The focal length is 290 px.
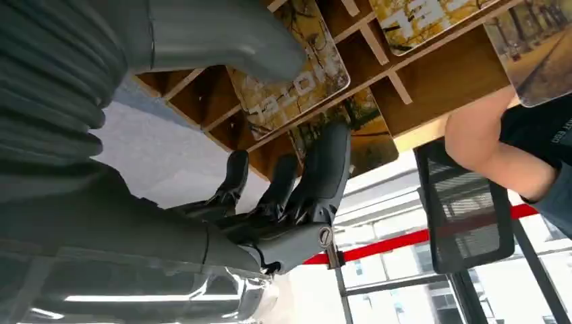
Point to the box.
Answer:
[432, 88]

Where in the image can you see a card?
(320, 82)

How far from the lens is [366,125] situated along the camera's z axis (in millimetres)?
120

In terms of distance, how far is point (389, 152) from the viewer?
11.7 centimetres
